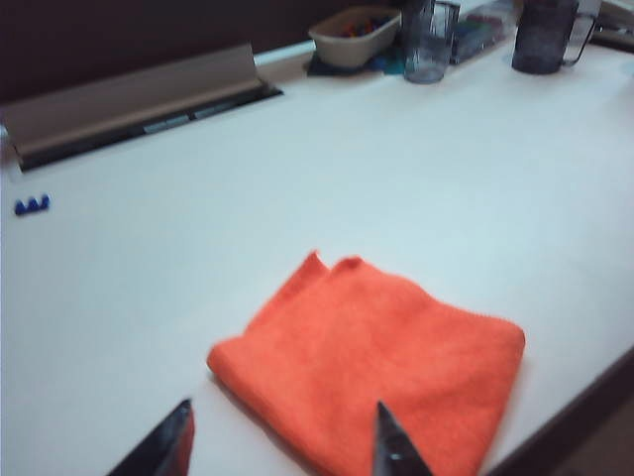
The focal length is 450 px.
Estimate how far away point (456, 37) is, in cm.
72.4
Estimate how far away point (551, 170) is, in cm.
49.3
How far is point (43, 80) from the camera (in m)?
0.611
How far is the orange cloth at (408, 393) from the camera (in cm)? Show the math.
Physical size ~ 18.2 cm
Edge pixels: (248, 325), (496, 431)
Size in pixels = sqrt((496 - 248)**2 + (431 - 325)**2) = 270 px
Distance = focal length * physical size / size in pixels = 450 * 18.2 / 270 = 30.3 cm
